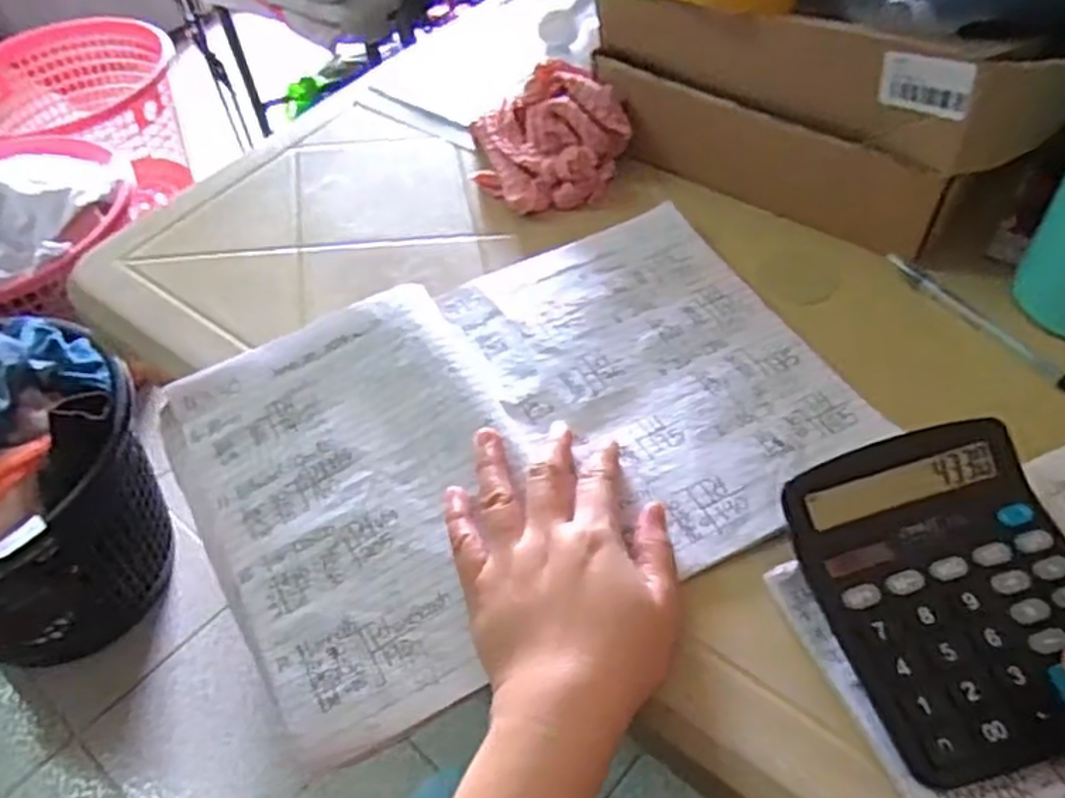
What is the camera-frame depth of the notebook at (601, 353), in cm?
46.0
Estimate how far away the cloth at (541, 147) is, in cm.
60.1
